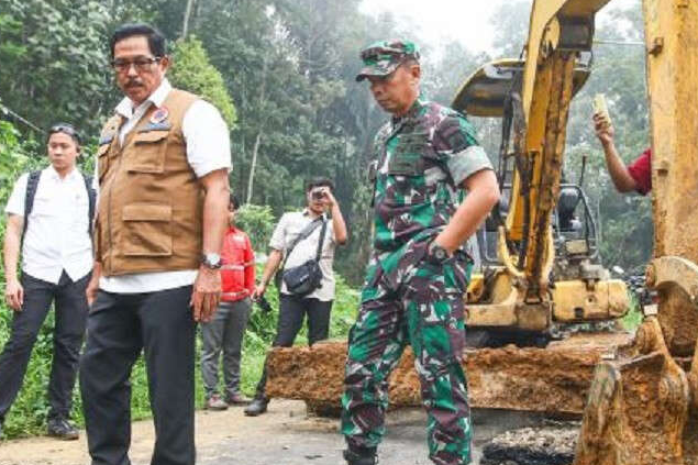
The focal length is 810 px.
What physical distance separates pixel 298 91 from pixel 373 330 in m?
24.5

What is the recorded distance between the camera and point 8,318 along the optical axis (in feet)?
20.9

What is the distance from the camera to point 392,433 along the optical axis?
4.97 metres

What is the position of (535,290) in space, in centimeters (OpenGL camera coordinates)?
(123, -38, -536)

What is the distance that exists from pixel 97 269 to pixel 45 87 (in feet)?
51.1

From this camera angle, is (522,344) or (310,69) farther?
(310,69)

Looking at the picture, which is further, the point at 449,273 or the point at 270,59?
the point at 270,59

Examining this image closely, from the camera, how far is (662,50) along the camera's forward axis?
9.34ft

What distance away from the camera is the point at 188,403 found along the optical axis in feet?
10.0

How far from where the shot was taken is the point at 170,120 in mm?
3077

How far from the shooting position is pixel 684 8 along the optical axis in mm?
2782

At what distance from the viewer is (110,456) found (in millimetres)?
3246

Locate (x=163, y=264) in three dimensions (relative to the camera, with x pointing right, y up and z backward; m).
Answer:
(-0.68, -0.11, -3.00)

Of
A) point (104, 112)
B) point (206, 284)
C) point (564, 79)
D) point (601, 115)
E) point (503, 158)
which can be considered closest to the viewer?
point (206, 284)

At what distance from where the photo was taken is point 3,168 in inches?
356

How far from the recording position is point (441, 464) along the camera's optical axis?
2.95 m

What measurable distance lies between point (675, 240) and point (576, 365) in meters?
2.12

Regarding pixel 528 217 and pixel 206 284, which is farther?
pixel 528 217

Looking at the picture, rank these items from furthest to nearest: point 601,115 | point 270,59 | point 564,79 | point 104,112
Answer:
1. point 270,59
2. point 104,112
3. point 564,79
4. point 601,115

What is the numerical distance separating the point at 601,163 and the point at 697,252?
2715cm

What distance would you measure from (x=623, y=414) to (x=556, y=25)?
2.36m

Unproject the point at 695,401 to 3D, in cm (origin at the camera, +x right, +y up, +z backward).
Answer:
(104, -50, -244)

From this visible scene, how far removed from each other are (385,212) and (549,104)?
6.42 ft
